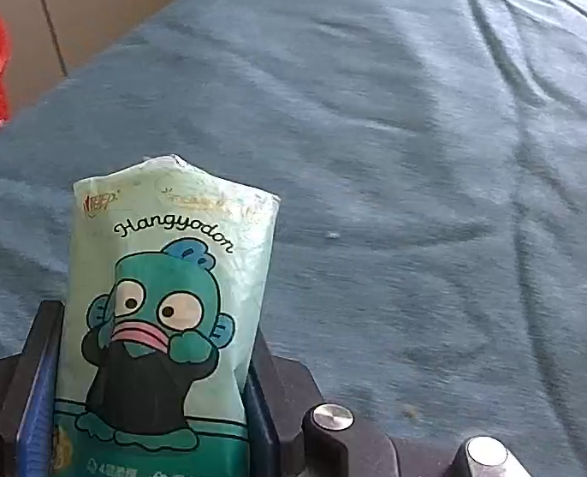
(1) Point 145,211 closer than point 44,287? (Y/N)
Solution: Y
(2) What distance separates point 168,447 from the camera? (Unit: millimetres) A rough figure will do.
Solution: The depth is 82 mm.
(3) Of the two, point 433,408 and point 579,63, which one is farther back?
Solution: That would be point 579,63.
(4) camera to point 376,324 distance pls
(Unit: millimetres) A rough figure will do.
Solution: 188 mm or so.
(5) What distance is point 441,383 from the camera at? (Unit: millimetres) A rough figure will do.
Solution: About 178 mm.
